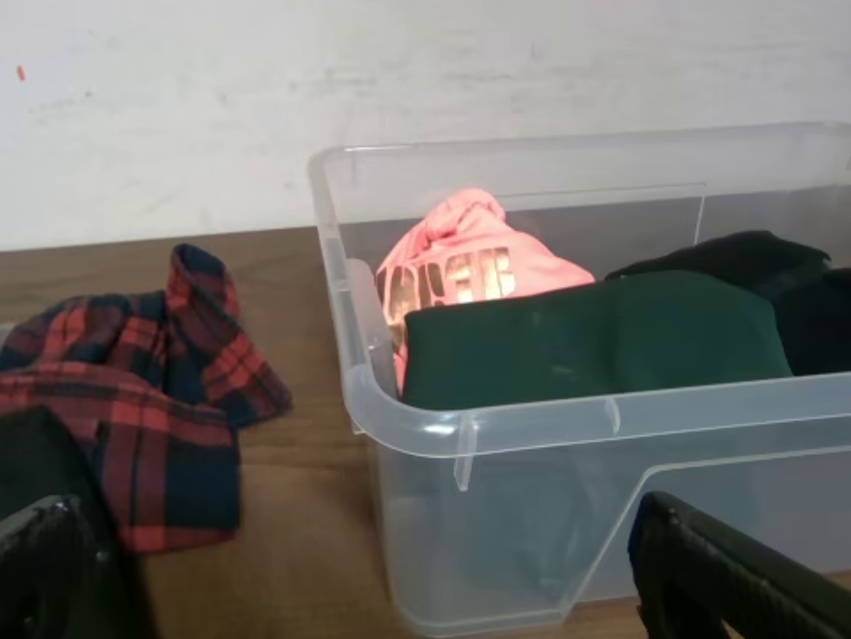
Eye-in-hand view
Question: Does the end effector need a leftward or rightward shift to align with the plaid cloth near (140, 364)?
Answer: left

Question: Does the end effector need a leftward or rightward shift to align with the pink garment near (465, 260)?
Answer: right

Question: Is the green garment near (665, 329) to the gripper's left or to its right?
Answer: right

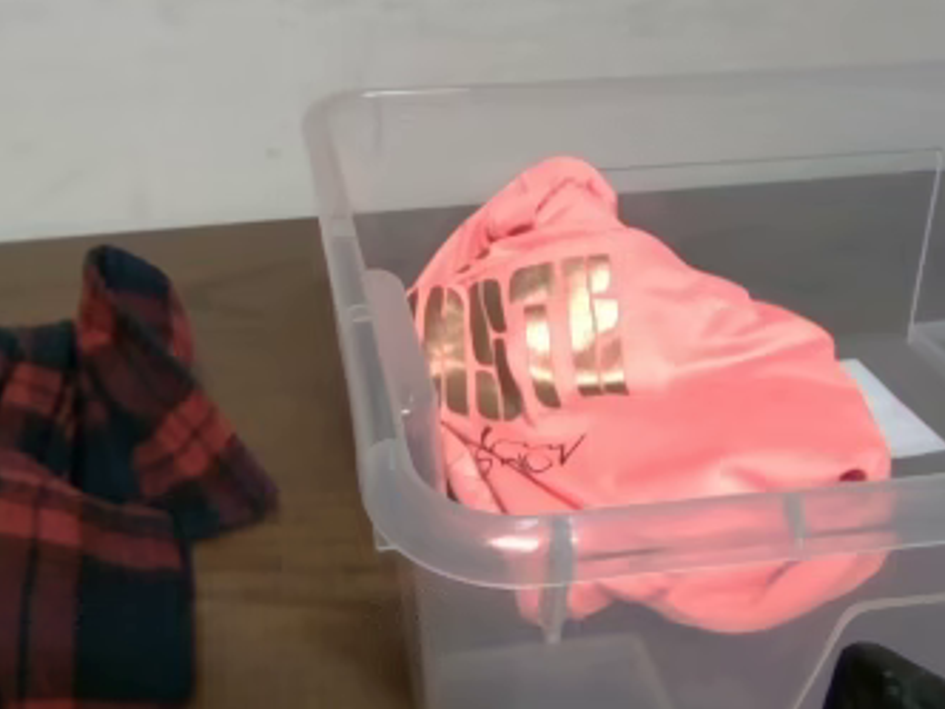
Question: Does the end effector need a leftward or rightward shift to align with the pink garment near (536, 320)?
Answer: right

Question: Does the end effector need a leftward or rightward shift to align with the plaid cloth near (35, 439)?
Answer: left

